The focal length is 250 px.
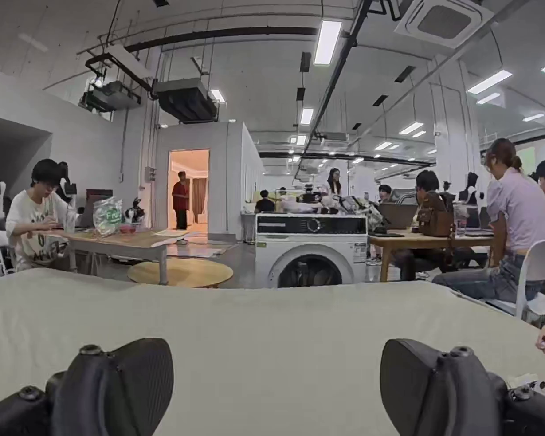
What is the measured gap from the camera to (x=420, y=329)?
21.50 inches

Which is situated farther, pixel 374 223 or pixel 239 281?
pixel 239 281

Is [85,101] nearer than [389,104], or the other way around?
[85,101]

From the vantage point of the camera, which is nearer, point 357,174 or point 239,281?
point 239,281

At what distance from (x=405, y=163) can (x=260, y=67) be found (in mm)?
5203

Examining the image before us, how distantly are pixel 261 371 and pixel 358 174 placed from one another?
770.6cm

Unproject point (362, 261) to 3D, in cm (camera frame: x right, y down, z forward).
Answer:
(48.1, 23.2, 127.9)

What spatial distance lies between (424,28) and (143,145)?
6.18 meters

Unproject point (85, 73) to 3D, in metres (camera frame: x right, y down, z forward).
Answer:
(-4.345, -3.416, 4.204)

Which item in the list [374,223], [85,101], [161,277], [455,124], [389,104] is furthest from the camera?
[389,104]

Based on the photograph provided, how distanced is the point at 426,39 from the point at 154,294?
163.41 inches

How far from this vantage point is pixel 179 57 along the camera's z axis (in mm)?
5696

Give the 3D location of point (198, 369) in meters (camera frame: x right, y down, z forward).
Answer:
(-0.143, 0.288, 0.412)

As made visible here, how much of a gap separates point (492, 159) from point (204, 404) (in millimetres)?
1651

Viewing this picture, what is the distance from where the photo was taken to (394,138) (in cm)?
732.8

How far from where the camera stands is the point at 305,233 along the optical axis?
127.0 centimetres

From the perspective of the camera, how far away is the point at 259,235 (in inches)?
50.46

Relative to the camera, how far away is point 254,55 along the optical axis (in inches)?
232.59

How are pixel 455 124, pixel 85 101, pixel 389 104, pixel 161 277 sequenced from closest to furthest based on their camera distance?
1. pixel 161 277
2. pixel 85 101
3. pixel 455 124
4. pixel 389 104

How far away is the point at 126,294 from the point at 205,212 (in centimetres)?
588.1

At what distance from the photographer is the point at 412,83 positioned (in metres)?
6.33

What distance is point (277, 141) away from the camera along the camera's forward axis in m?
7.73

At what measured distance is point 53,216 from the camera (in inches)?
49.71
